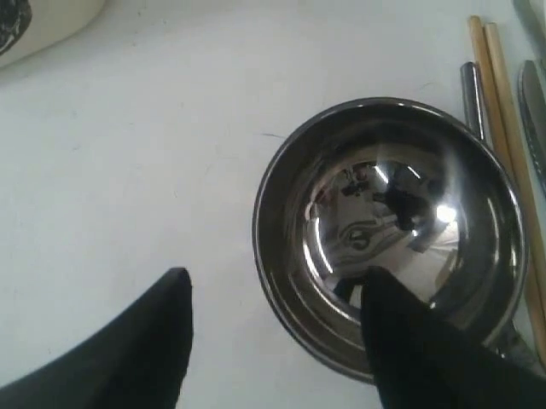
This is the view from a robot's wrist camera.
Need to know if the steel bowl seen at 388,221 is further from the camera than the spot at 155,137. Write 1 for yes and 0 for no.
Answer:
0
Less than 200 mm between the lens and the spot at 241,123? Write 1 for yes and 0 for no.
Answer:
0
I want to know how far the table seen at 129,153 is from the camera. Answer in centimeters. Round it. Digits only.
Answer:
24
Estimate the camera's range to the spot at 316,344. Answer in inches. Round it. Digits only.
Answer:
7
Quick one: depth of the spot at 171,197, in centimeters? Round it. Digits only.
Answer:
24
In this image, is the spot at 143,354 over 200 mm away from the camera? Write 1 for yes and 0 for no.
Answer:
0
